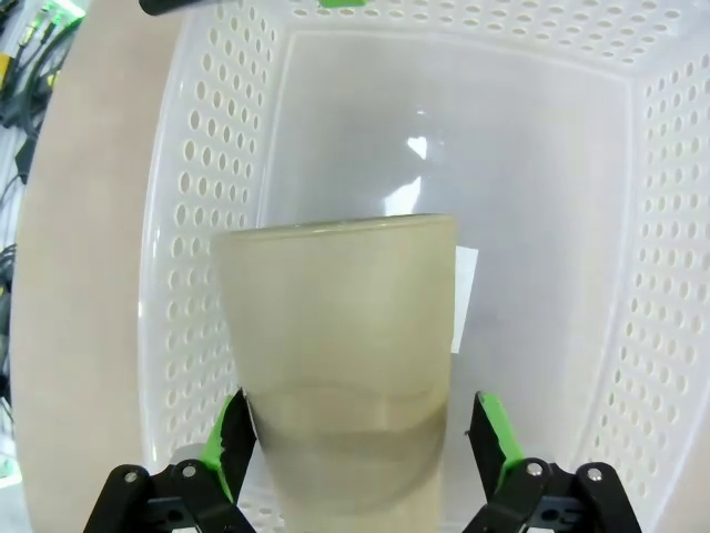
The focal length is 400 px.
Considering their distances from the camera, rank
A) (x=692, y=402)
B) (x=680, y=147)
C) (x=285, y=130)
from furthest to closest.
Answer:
(x=285, y=130), (x=680, y=147), (x=692, y=402)

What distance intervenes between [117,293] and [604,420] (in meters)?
0.298

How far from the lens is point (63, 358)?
233mm

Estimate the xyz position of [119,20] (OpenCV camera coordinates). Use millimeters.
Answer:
(-197, -216, 242)

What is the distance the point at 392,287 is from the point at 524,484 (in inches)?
2.46

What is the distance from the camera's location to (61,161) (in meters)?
0.241

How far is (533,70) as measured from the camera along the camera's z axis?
19.3 cm

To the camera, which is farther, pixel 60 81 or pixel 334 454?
pixel 60 81

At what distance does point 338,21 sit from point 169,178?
12.6cm

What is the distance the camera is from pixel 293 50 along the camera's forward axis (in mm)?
204

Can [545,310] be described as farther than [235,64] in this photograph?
Yes

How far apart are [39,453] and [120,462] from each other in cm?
10.3

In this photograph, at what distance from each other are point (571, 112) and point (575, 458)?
196mm

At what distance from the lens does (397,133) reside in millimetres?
208

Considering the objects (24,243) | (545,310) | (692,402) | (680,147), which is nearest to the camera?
(692,402)

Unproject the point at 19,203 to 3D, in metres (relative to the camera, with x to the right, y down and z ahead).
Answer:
(-0.476, -0.109, 0.417)

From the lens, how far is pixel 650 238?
0.159 meters

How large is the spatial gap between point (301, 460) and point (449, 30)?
204mm

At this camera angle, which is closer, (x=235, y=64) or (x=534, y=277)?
(x=235, y=64)

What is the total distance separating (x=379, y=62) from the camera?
0.207 metres

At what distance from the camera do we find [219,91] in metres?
0.143

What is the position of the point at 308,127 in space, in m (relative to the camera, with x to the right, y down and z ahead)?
(-0.027, -0.086, 0.214)

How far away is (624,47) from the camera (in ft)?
0.450
